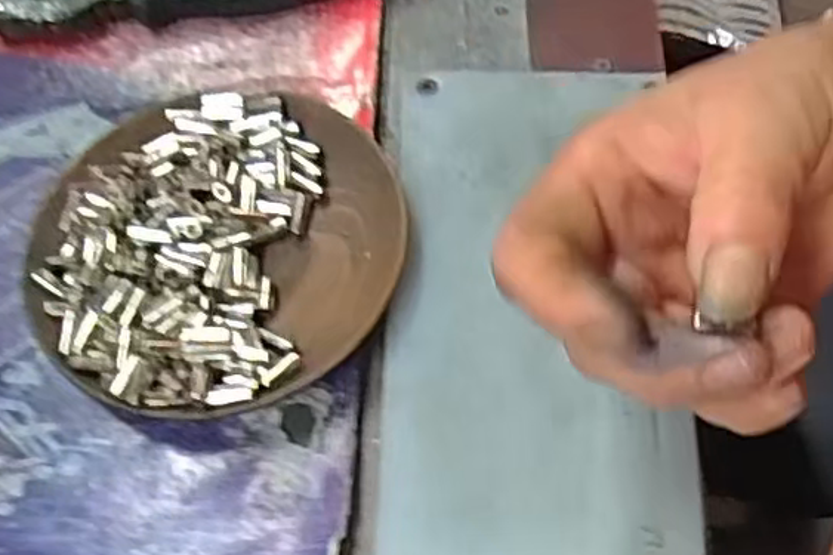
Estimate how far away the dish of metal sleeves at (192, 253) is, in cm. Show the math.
Edge pixels: (26, 253), (409, 253)
True span: about 12.3 cm
Span in the image = 409 - 26 = 383 px
Focal length: about 880 px
Depth = focal length * true span / span in the image = 880 * 12.3 / 383 = 28.3 cm
